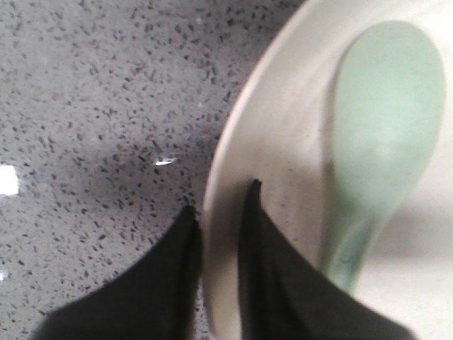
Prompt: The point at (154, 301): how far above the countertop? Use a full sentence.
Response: The point at (154, 301) is 3.0 inches above the countertop.

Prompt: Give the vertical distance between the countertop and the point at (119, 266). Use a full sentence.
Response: Relative to the countertop, the height of the point at (119, 266) is 0.0 inches.

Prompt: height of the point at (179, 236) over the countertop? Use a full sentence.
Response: Measured up from the countertop, the point at (179, 236) is at 1.9 inches.

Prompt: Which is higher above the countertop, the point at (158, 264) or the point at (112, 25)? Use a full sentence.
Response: The one that's higher is the point at (158, 264).

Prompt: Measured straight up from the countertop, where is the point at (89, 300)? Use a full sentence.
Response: Measured up from the countertop, the point at (89, 300) is at 3.1 inches.

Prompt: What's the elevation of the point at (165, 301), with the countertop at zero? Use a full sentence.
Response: The point at (165, 301) is 3.0 inches above the countertop.

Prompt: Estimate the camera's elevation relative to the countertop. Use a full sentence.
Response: The camera is 5.3 inches above the countertop.

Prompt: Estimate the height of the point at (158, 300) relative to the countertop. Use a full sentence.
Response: Relative to the countertop, the height of the point at (158, 300) is 3.0 inches.

